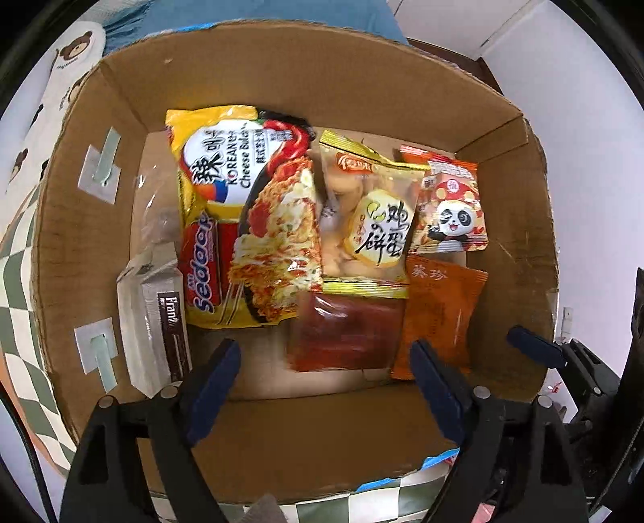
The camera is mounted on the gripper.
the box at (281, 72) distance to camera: 122 millimetres
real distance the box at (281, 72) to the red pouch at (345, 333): 198 millimetres
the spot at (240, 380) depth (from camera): 182 millimetres
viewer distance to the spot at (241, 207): 145 millimetres
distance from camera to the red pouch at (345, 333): 188 millimetres
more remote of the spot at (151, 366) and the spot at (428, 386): The spot at (151, 366)
